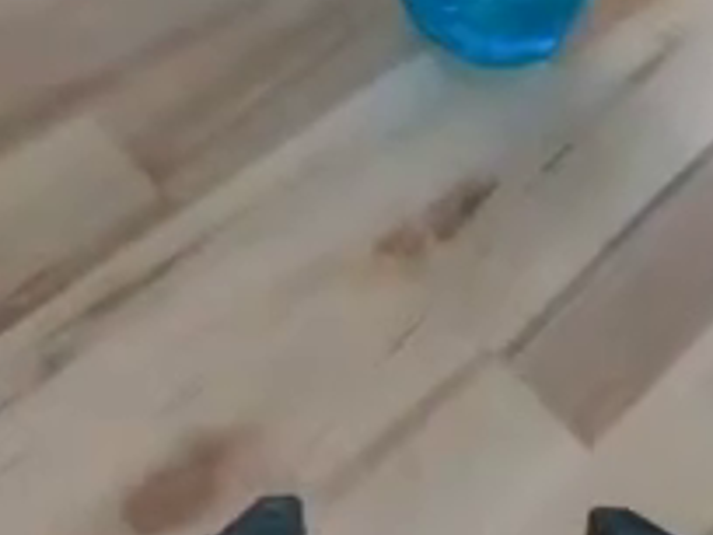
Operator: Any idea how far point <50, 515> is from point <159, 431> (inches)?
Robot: 1.4 inches
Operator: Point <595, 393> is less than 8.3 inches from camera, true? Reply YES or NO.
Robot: NO
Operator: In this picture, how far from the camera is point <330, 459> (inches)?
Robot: 12.2 inches
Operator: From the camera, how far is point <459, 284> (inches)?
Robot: 13.7 inches
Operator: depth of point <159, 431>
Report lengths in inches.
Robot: 11.9 inches
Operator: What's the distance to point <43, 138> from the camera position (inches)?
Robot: 13.4 inches
